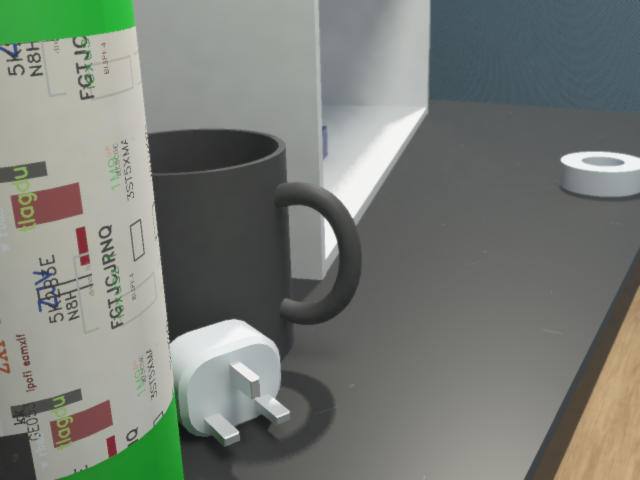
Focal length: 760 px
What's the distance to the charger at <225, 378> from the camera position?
Maybe 288 millimeters.
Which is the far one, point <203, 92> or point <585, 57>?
My answer is point <585, 57>.
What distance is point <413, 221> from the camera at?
It's roughly 528 millimeters from the lens.
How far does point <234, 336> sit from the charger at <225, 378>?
That's roughly 16 millimeters.
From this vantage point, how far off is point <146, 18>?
408 millimeters, roughly.
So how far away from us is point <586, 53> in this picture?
About 3830 millimeters from the camera.
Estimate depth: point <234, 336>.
Roughly 292 millimeters.
